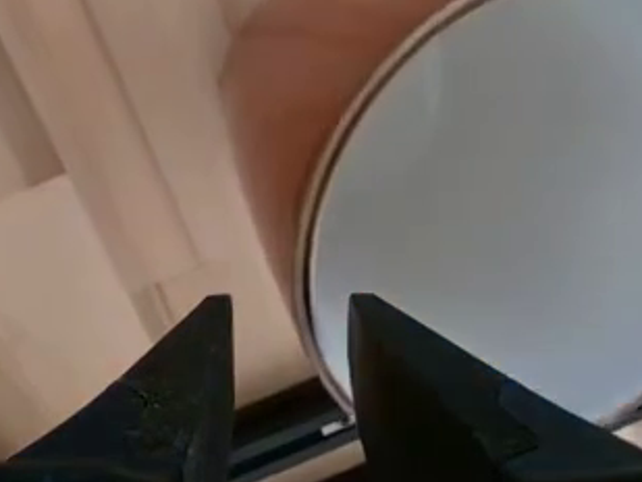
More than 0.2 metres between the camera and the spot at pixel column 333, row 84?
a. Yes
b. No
b
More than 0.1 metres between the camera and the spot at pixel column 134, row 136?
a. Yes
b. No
a
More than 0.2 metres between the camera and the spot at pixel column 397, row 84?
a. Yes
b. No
b
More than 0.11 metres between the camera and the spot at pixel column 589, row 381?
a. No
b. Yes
b
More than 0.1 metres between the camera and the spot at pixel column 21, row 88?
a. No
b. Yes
b
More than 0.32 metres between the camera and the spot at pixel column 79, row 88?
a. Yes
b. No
b
